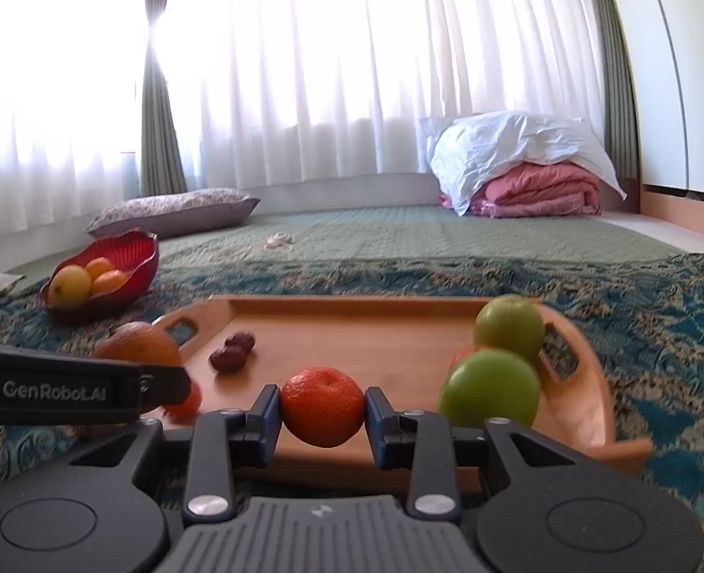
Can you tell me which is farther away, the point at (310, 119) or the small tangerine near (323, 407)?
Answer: The point at (310, 119).
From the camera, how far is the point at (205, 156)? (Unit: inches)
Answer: Approx. 68.8 in.
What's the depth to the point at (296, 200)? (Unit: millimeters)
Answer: Approx. 1772 mm.
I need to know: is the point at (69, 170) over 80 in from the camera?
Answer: No.
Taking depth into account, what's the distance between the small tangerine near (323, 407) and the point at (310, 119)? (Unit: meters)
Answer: Approx. 1.730 m.
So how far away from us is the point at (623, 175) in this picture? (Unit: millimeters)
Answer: Approx. 1377 mm.
